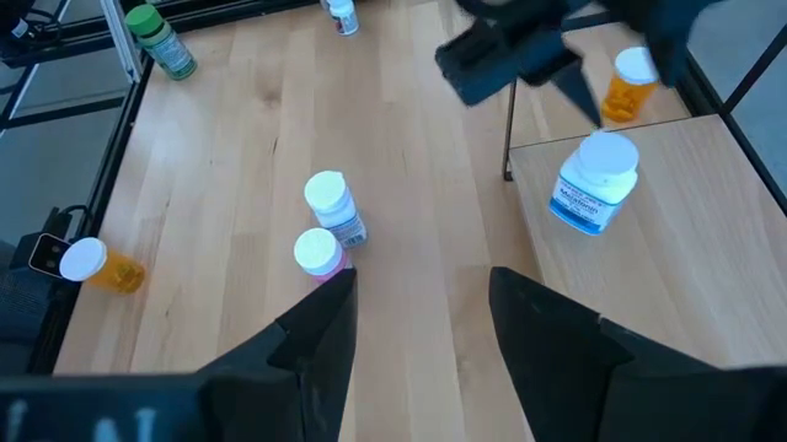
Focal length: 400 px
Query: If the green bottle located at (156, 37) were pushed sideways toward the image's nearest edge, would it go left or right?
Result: Left.
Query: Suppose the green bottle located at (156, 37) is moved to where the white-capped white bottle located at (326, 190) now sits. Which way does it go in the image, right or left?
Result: Right.
